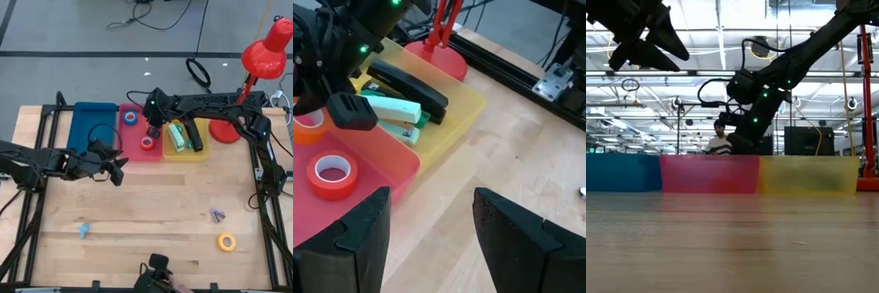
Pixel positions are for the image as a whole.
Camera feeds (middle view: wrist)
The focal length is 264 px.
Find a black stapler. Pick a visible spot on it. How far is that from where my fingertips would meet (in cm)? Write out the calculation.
Where the fingertips would meet: at (430, 195), depth ≈ 11.0 cm
Black stapler: at (408, 81), depth ≈ 43.6 cm
Ahead = object depth - fingertip depth = 43.6 - 11.0 = 32.6 cm
Right of the fingertips ≈ -0.6 cm
Down from the fingertips ≈ -13.1 cm
Distance = √(ahead² + right² + down²) = √(32.6² + (-0.6)² + (-13.1)²) = 35.1 cm
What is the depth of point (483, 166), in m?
0.418
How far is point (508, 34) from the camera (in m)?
3.004
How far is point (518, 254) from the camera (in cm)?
7.1
